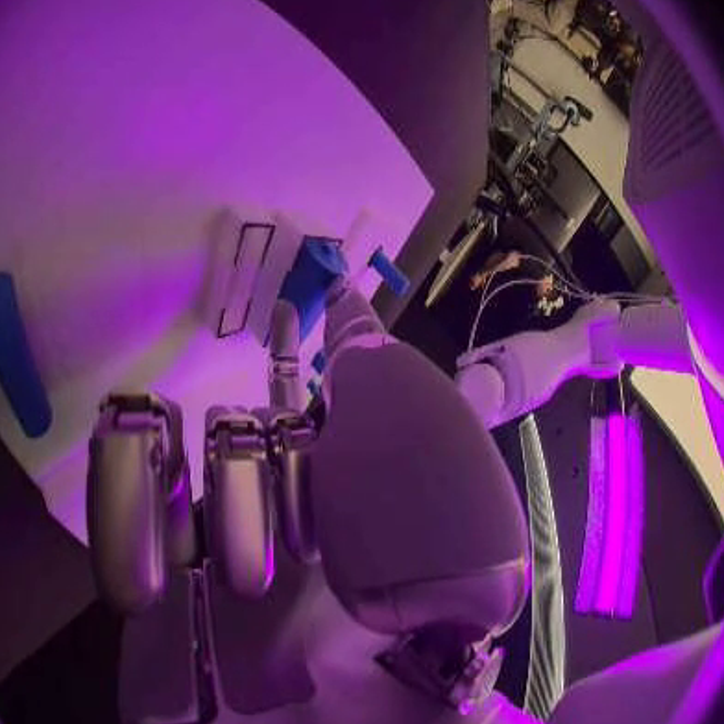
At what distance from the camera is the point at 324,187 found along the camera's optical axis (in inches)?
5.13

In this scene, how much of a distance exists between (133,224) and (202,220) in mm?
29

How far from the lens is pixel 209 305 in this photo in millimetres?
110

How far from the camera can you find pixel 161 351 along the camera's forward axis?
98 millimetres

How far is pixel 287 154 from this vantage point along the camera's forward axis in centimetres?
9.5

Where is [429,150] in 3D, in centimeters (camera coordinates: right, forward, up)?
(6.9, 20.6, 16.3)

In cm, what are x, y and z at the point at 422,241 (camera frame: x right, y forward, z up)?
(10.3, 39.6, 16.2)

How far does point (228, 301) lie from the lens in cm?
10.7

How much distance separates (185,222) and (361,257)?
16.7 cm

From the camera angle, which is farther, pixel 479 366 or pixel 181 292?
pixel 479 366

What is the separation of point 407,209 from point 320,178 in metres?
0.159

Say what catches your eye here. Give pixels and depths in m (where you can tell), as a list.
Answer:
- blue bar (10, 351)
- blue block (313, 279): 0.124 m

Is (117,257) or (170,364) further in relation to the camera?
(170,364)

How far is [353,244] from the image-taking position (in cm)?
19.9

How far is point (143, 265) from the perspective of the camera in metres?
0.068

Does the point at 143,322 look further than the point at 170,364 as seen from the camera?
No

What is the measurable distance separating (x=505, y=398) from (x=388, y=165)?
1.118 feet

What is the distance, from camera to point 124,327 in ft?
0.237
